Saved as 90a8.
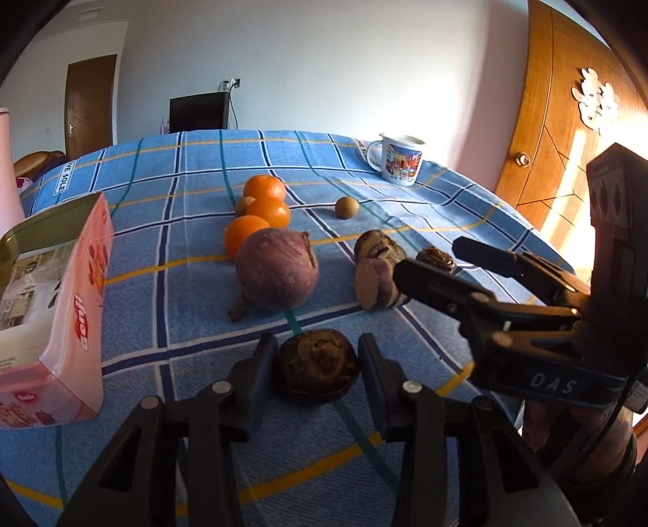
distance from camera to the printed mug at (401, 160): 422 millimetres
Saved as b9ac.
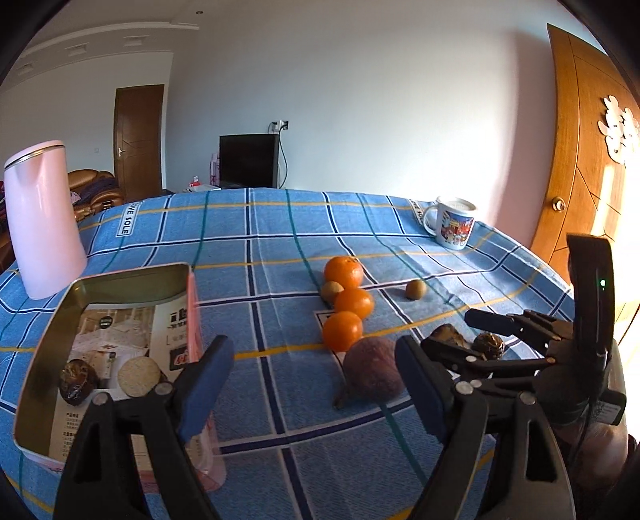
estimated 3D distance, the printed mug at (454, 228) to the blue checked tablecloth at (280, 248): 350 millimetres
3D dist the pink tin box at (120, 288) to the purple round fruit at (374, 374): 256 millimetres
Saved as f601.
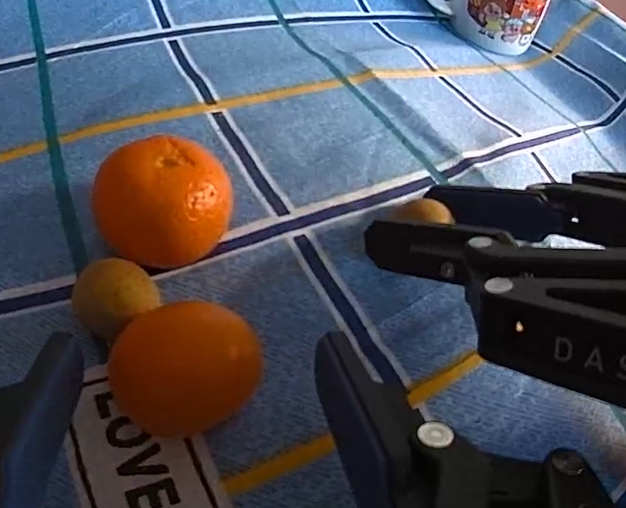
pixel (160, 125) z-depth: 202 millimetres
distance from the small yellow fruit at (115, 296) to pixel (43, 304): 33 millimetres
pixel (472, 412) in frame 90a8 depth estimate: 62 millimetres
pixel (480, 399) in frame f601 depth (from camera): 147 millimetres
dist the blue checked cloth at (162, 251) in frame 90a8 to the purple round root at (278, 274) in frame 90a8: 121 millimetres
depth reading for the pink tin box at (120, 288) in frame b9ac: 201 millimetres
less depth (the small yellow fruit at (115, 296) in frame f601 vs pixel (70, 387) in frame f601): pixel (70, 387) in frame f601
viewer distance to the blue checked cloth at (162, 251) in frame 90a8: 174 millimetres
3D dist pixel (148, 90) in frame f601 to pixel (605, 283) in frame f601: 211 millimetres
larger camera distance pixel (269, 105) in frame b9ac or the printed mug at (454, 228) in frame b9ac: pixel (269, 105) in frame b9ac
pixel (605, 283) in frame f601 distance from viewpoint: 94 millimetres
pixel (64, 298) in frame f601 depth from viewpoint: 139 millimetres
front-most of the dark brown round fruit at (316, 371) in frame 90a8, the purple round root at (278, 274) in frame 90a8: the dark brown round fruit
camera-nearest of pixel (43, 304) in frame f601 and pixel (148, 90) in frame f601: pixel (43, 304) in frame f601
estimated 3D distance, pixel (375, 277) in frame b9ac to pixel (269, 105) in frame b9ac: 1870 millimetres
